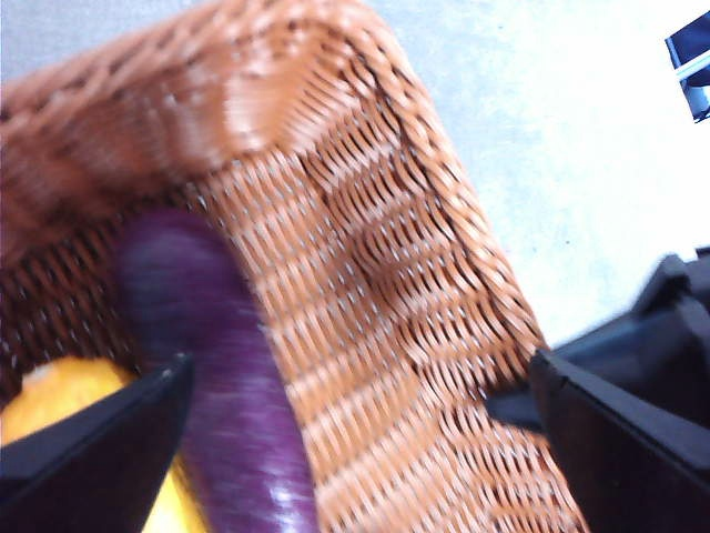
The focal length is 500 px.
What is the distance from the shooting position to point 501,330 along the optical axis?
215mm

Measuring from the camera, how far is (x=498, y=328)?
0.216m

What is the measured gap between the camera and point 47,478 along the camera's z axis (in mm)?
67

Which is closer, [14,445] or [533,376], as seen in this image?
[14,445]

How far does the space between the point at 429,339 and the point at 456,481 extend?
157 millimetres

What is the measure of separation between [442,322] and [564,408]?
11.7 cm

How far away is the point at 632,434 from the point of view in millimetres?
86

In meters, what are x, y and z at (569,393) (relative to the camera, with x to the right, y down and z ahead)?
(0.043, 0.026, 0.105)

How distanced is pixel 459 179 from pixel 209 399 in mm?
132

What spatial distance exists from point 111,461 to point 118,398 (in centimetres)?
1.4

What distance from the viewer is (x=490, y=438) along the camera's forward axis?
9.46 inches

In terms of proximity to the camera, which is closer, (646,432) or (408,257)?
(646,432)

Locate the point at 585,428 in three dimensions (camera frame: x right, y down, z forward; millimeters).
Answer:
(44, 32, 101)

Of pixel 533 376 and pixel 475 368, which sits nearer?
pixel 533 376

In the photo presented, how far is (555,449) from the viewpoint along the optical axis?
0.382 ft

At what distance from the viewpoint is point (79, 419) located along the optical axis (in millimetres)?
86

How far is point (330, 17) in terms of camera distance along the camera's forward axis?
0.192m
